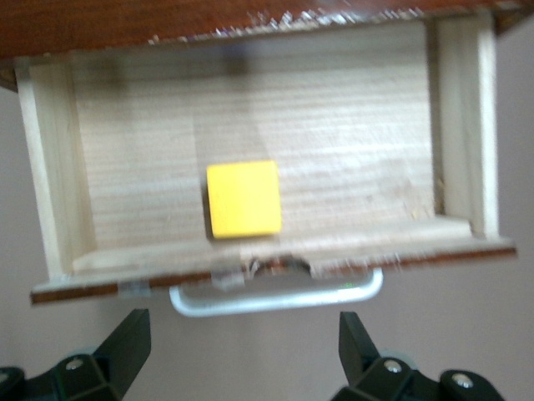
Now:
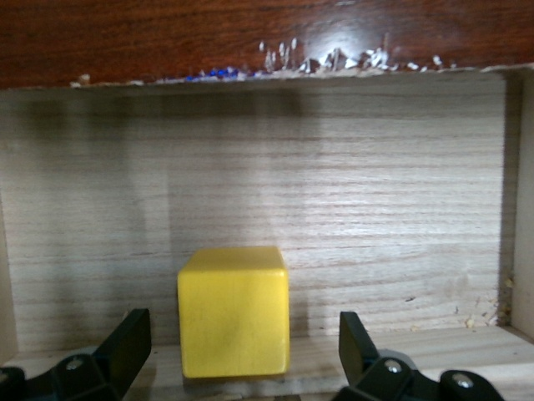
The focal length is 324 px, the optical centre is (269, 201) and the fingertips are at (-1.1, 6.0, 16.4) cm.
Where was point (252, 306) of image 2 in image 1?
[255, 186]
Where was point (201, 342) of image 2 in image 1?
[223, 211]
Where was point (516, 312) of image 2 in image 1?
[448, 202]
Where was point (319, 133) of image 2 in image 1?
[295, 82]
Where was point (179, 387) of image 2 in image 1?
[210, 251]
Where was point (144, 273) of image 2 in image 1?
[180, 188]
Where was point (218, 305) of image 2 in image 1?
[233, 185]
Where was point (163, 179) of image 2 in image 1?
[190, 121]
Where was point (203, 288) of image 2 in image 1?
[222, 176]
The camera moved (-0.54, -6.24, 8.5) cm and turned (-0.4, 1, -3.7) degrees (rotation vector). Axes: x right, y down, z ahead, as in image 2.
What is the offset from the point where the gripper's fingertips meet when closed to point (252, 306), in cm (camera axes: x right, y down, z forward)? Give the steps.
In image 1: (255, 186)
Lens distortion: small
Without the rotation = (255, 186) rotated by (0.4, -1, 3.7) degrees = (250, 183)
Parallax in y = 183 - 306 = -123 px
Pixels from centre = 183 - 201 = -18 px
Depth = (focal length × move down - pixels from centre × move ahead) / parallax = (324 × (-6.24) - (-18) × 8.5) / (-123) = (-2021.76 - (-153)) / (-123) = -1868.76 / (-123) = 15.2 cm
Right of the camera = (x - centre x) × depth / focal length = (252 - 269) × 15.2 / 324 = -0.8 cm
Down from the camera = (y - centre y) × depth / focal length = (306 - 201) × 15.2 / 324 = 4.9 cm
From the fingertips = (right, down, depth) - fingertips = (-0.8, 4.9, 15.2) - (-1.1, 6.0, 16.4) = (0.3, -1.1, -1.2) cm
Between the fingers? maybe
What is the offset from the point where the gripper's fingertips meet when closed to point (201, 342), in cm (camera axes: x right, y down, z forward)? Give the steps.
In image 1: (223, 211)
Lens distortion: small
Without the rotation = (223, 211) rotated by (0.4, -1, 3.7) degrees = (217, 206)
Parallax in y = 206 - 342 = -136 px
Pixels from centre = 206 - 201 = 5 px
Depth = (focal length × move down - pixels from centre × move ahead) / parallax = (324 × (-6.24) - 5 × 8.5) / (-136) = (-2021.76 - 42.5) / (-136) = -2064.26 / (-136) = 15.2 cm
Right of the camera = (x - centre x) × depth / focal length = (201 - 269) × 15.2 / 324 = -3.2 cm
Down from the camera = (y - centre y) × depth / focal length = (342 - 201) × 15.2 / 324 = 6.6 cm
From the fingertips = (right, down, depth) - fingertips = (-3.2, 6.6, 15.2) - (-1.1, 6.0, 16.4) = (-2.1, 0.6, -1.2) cm
Between the fingers? maybe
